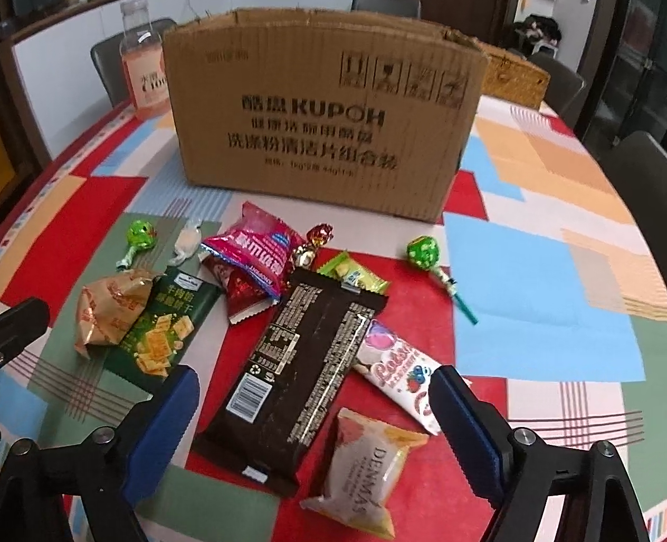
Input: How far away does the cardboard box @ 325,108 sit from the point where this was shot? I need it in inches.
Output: 8.0 in
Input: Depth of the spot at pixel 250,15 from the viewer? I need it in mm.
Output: 257 mm
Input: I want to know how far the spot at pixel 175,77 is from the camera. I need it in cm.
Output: 19.2 cm
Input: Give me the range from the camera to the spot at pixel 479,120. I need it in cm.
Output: 43.7 cm
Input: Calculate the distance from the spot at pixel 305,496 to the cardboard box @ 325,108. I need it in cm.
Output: 23.7 cm
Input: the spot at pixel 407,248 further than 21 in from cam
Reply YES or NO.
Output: NO
